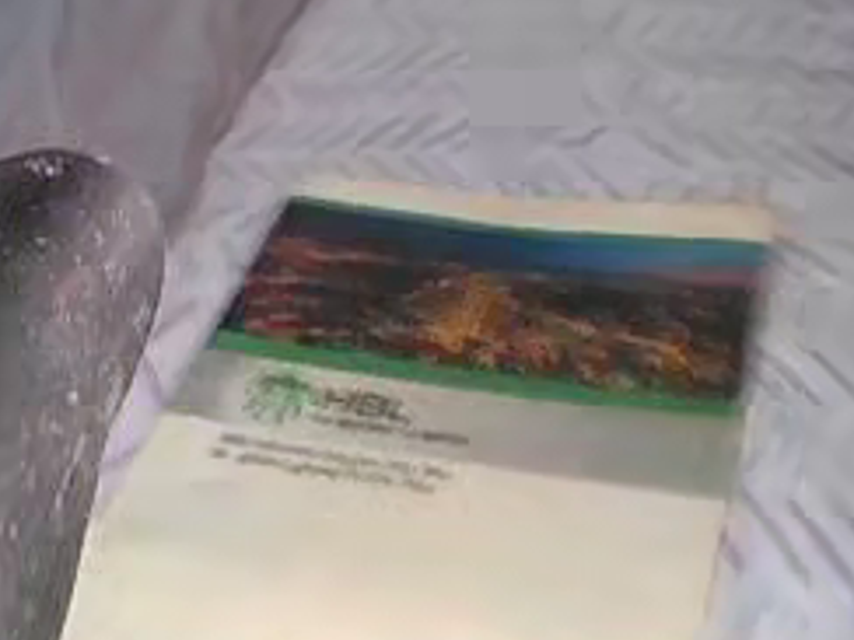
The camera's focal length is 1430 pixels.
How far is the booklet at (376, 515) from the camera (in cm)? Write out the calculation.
True size ~ 19.9 cm
Edge pixels: (128, 478), (712, 567)
Size in the image = sqrt((712 - 128)**2 + (567 - 478)**2) = 591 px
Depth = focal length * true size / size in the image = 1430 * 19.9 / 591 = 48.2 cm
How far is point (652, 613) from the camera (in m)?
0.425
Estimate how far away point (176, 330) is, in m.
0.552
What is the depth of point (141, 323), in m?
0.104
